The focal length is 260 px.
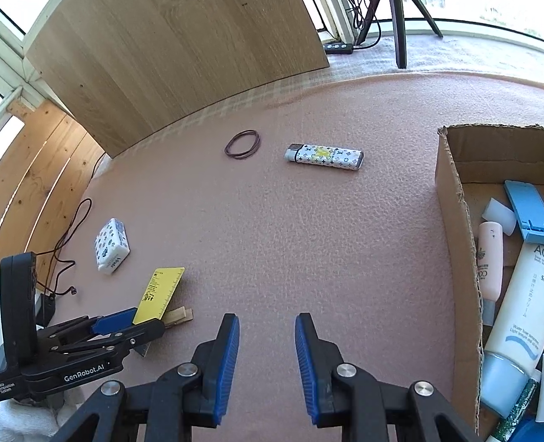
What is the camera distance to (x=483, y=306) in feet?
0.395

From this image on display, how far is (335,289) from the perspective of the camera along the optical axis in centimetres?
18.8

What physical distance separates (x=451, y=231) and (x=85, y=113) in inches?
27.18

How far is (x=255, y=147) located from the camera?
0.313 metres

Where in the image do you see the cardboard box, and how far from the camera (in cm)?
(455, 232), 13.9 cm

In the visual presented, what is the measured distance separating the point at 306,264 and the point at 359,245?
4.7cm

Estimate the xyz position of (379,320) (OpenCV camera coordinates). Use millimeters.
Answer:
(78, 69, 163)

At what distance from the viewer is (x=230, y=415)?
0.536 feet

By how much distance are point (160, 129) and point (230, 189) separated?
0.326 meters

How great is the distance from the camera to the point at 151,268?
0.937 feet

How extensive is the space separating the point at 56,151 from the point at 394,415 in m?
0.781

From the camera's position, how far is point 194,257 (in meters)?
0.264

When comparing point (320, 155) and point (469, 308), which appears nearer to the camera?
point (469, 308)

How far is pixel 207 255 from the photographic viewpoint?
0.845ft

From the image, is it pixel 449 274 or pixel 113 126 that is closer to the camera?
pixel 449 274

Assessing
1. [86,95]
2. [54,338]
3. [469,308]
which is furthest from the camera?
[86,95]

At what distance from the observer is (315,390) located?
66 millimetres

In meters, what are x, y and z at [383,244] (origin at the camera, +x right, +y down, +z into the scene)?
(0.089, 0.016, 0.190)
